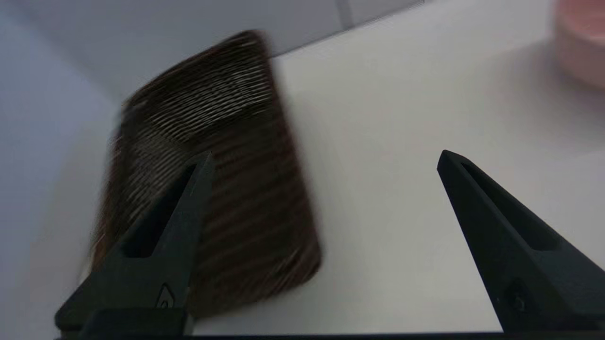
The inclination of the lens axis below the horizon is 51°.
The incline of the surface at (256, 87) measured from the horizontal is 81°.
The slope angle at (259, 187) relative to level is 1°.
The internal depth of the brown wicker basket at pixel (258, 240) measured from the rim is 10 cm.
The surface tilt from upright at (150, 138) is 12°.
